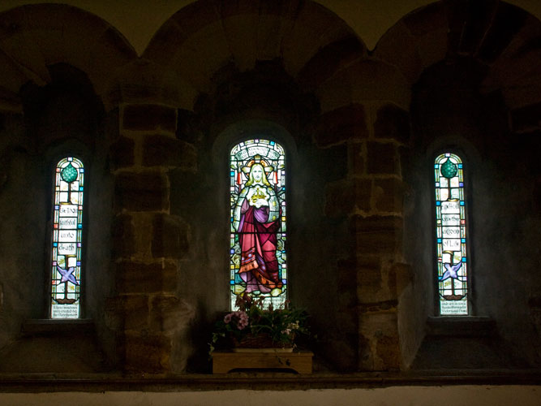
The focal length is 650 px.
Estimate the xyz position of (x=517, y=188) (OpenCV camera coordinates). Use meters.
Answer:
(1.85, -0.11, 4.94)

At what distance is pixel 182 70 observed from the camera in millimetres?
4824

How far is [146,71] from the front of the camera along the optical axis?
4687 millimetres

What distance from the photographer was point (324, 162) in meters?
4.93

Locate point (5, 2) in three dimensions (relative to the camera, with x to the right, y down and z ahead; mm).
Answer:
(-1766, -1337, 4326)

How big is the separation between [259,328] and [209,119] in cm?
169

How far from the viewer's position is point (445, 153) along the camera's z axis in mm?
5368

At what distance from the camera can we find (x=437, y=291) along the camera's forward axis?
5179 millimetres

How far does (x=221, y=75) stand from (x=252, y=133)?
0.59 metres

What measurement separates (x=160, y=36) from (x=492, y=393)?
334 cm

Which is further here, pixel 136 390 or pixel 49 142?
pixel 49 142

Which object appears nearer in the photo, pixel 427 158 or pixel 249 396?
pixel 249 396

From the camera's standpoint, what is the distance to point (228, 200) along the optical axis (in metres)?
5.32

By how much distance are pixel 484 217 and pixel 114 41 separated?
10.2 feet

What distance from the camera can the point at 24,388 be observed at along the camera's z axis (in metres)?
4.36

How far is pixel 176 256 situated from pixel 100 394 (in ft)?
3.44

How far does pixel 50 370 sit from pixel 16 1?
2.54m

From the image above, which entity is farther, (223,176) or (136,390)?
(223,176)

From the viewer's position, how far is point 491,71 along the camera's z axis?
16.3 feet

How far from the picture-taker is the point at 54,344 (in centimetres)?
484

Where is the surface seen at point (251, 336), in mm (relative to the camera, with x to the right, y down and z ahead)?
(-130, 927, 4545)
